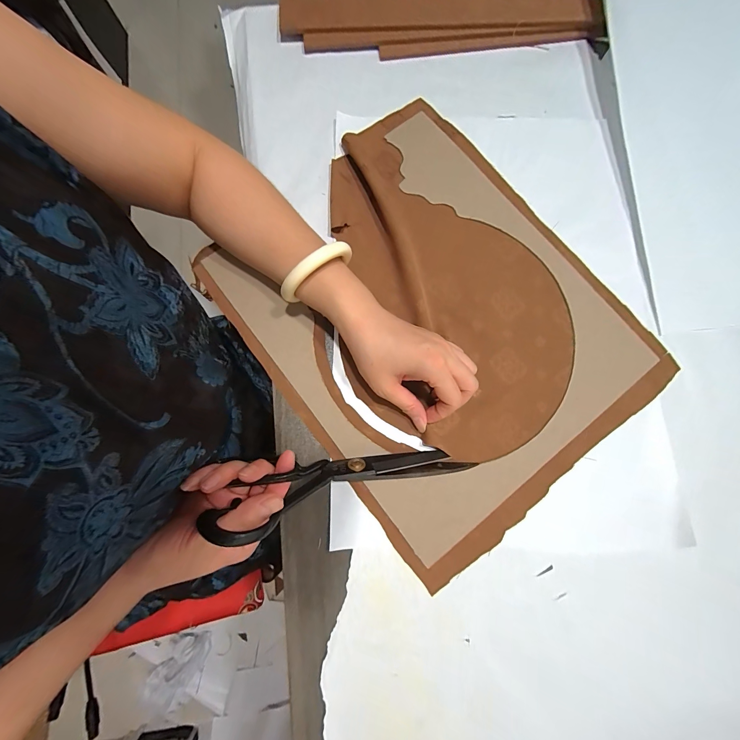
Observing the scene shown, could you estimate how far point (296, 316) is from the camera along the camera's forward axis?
0.341 meters

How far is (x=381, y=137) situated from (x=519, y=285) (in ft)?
0.812

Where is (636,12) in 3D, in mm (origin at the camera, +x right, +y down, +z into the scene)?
(376, -503, 440)

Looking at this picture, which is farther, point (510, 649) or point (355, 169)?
point (355, 169)

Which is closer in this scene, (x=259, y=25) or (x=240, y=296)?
(x=240, y=296)

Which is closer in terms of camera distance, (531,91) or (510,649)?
(510,649)

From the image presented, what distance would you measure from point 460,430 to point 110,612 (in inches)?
12.38

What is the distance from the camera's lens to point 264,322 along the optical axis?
0.339 m

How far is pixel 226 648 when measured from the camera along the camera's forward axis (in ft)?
3.060

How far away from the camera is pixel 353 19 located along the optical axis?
396 mm

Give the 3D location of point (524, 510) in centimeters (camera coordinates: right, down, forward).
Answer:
(15.4, 14.0, 31.1)

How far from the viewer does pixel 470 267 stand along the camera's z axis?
36.1cm

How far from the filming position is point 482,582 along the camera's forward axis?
0.976ft

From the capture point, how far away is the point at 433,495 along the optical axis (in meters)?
0.307

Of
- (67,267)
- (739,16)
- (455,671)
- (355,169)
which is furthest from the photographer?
(739,16)

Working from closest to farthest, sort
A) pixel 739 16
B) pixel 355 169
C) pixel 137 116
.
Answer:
pixel 137 116 → pixel 355 169 → pixel 739 16

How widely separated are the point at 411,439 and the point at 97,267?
0.925 feet

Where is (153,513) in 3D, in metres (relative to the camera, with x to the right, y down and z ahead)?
(-0.143, 0.095, 0.206)

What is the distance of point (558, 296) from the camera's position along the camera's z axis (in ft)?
1.169

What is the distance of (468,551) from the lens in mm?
301

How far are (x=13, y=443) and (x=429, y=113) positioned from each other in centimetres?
49.7

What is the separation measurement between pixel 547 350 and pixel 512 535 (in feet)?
0.642

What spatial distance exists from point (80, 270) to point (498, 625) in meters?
0.431
